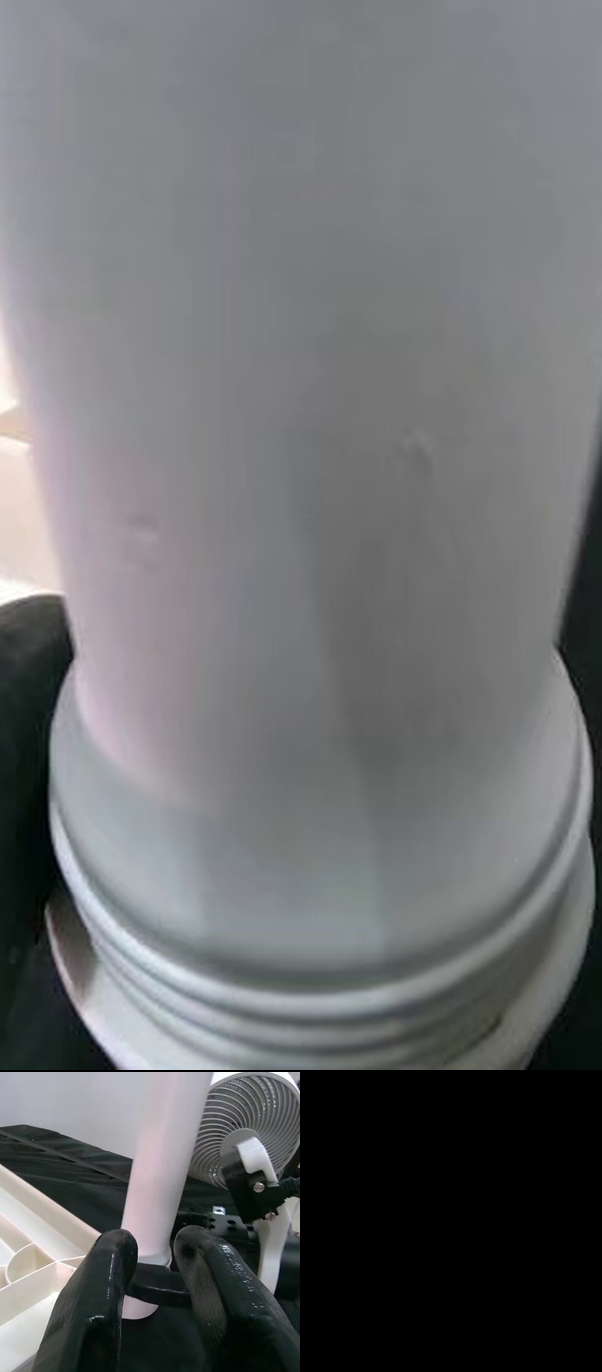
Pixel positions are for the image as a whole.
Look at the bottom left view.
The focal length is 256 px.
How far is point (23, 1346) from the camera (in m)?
0.162
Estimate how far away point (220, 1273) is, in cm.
6.6
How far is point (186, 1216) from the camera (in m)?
0.193
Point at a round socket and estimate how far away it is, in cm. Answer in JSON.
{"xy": [31, 1263], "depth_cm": 20.4}
